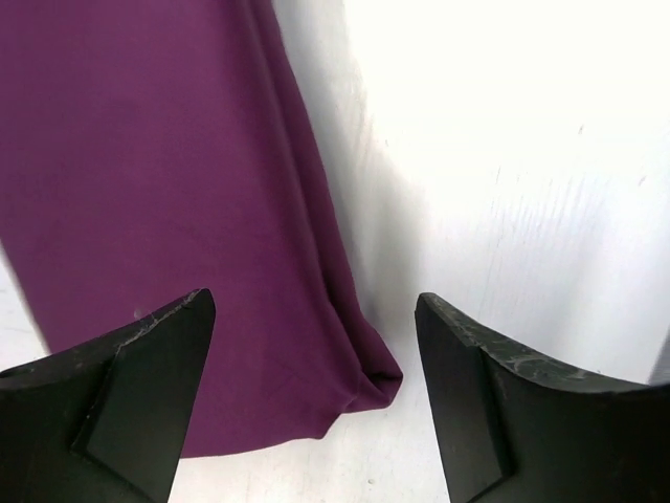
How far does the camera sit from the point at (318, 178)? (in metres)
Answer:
Close to 0.195 m.
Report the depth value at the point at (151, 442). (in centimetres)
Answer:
The point at (151, 442) sits about 10.0 cm away.
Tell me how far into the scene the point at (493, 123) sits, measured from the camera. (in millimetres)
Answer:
About 205 mm from the camera.
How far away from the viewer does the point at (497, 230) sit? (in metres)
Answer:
I'd estimate 0.218 m.
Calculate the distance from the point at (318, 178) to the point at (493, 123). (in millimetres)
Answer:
Best guess: 93 mm.
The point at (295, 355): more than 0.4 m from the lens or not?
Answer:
No.
